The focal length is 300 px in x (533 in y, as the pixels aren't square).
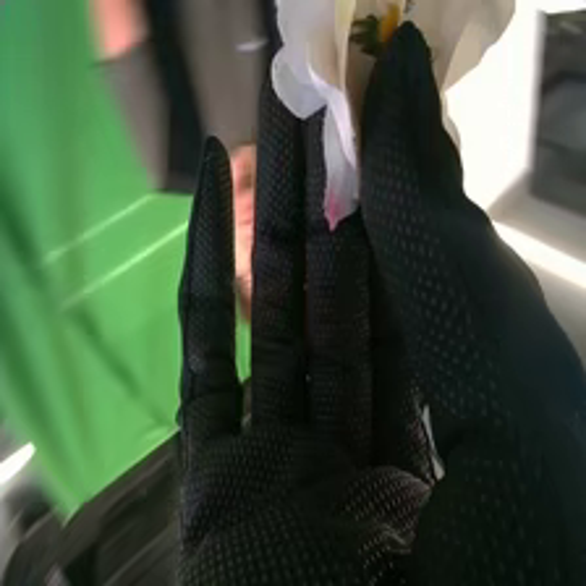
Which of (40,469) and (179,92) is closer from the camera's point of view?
(179,92)

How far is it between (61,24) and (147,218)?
1.432 feet

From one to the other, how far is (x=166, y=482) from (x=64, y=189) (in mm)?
1455

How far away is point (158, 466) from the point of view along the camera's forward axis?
219.2 cm

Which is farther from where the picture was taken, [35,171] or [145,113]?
[35,171]

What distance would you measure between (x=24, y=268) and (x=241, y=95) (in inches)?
35.70

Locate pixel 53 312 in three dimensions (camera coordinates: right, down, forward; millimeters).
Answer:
(-901, 45, 1089)

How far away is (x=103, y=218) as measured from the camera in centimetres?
112.5

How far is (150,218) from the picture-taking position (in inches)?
46.63

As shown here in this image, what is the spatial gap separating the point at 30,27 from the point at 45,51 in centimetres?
4.7

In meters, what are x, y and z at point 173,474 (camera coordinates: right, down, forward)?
(-0.889, 0.755, 2.145)

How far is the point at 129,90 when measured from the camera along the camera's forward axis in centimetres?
65.8

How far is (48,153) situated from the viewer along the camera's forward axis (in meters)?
1.031

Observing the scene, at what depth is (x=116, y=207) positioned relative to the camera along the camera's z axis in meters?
1.140

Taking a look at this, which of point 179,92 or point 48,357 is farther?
point 48,357

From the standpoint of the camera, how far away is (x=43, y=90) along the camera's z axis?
0.996 metres

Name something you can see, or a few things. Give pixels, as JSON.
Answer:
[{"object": "white flower", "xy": [307, 58]}]

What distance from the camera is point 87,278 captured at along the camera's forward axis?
3.671 feet
